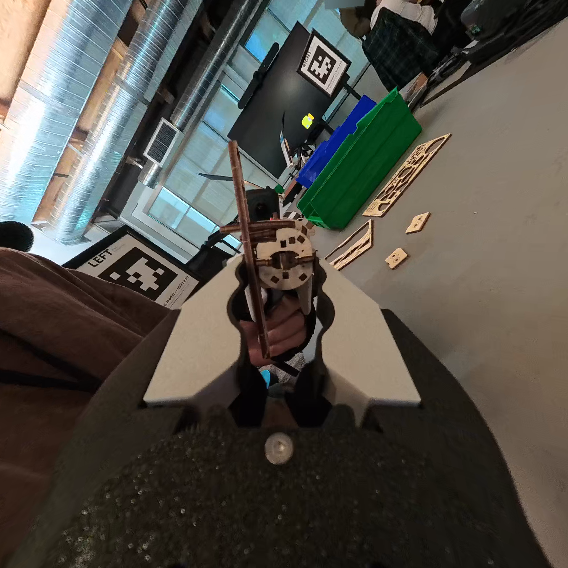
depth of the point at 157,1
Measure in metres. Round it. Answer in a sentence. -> The point at 157,1 sits about 2.5 meters away.
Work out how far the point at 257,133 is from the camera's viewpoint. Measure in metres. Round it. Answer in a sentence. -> It's 3.5 meters away.
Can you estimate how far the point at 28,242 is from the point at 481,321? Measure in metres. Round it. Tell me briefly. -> Looks like 2.2 meters.
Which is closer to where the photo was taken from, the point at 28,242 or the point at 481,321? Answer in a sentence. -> The point at 481,321 is closest.
